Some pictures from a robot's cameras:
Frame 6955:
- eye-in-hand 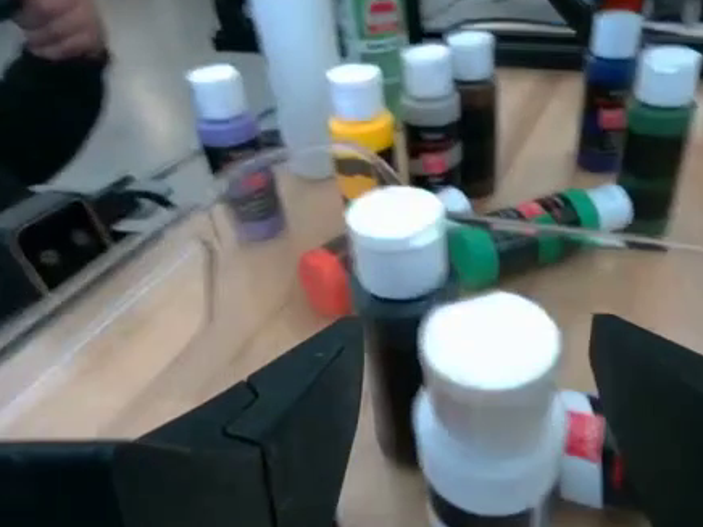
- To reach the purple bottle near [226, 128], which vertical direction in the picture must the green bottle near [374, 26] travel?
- Down.
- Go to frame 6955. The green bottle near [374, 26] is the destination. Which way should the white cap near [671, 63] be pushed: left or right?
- Left.
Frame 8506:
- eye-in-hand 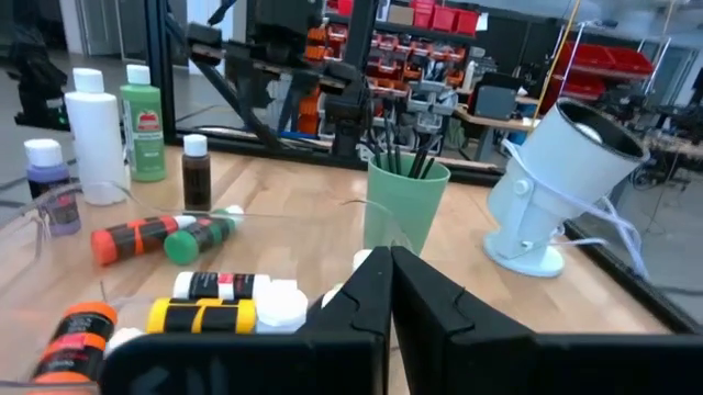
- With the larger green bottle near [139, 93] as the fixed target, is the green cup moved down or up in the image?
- Up.
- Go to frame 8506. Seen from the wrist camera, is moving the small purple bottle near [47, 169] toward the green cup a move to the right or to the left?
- Right.
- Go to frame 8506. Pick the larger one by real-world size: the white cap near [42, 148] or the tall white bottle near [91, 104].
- The tall white bottle.
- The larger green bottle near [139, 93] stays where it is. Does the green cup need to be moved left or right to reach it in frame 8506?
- Left.
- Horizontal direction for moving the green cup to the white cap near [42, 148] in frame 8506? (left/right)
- Left.
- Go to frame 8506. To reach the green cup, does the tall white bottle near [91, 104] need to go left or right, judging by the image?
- Right.
